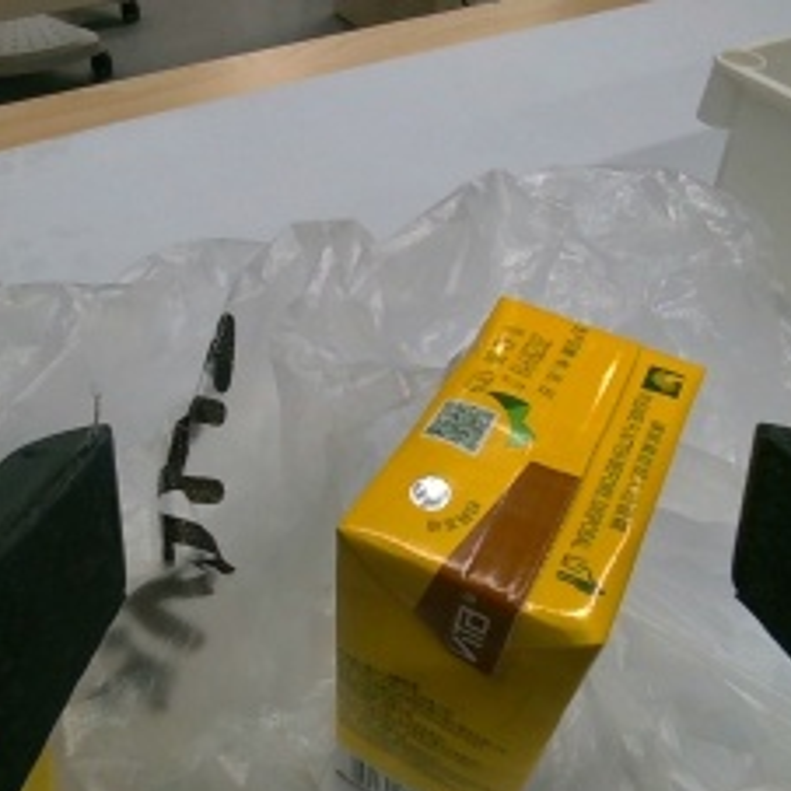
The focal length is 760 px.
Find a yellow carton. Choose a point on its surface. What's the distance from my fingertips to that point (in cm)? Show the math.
Where the fingertips would meet: pixel (412, 470), depth ≈ 11.4 cm
Yellow carton: pixel (491, 526), depth ≈ 11.0 cm
Forward = object depth - fingertip depth = 11.0 - 11.4 = -0.4 cm
Right of the fingertips ≈ 1.1 cm
Down from the fingertips ≈ 0.8 cm
Total distance = sqrt(forward^2 + right^2 + down^2) = sqrt((-0.4)^2 + 1.1^2 + 0.8^2) = 1.4 cm
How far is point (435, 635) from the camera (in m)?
0.12
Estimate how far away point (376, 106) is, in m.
0.43
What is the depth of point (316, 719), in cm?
17.8
